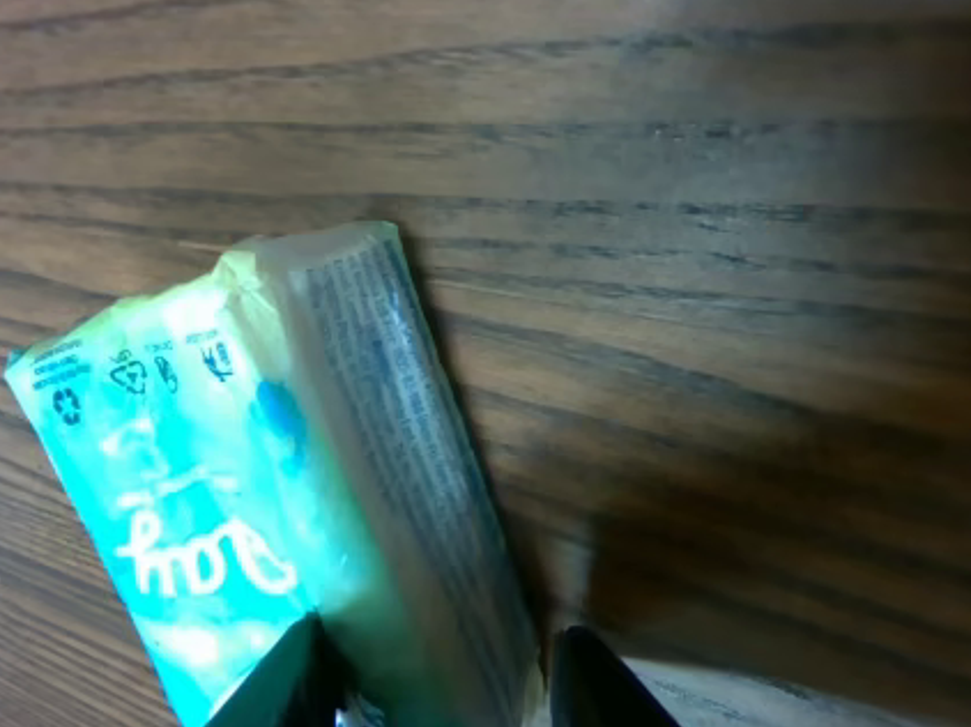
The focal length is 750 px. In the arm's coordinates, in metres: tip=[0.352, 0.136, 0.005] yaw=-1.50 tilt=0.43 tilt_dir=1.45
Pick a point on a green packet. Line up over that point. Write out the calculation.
Green packet: at (238, 406)
Going straight down, the gripper lands at: (463, 662)
Offset right in the image ≈ -0.021 m
Offset up in the image ≈ 0.036 m
Image right, in the arm's axes = (cos(yaw), sin(yaw)) = (cos(-1.50), sin(-1.50)) = (0.071, -0.997)
Image up, in the arm's axes = (-sin(yaw), cos(yaw)) = (0.997, 0.071)
Move = offset right × image right + offset up × image up = -0.021 × (0.071, -0.997) + 0.036 × (0.997, 0.071) = (0.034, 0.023) m
Goal = tip + move = (0.352, 0.136) + (0.034, 0.023) = (0.386, 0.159) m
Length of the move = √(0.034² + 0.023²) = 0.041 m
Already lined up (within 0.02 m)? 0.041 ≥ 0.02, so no
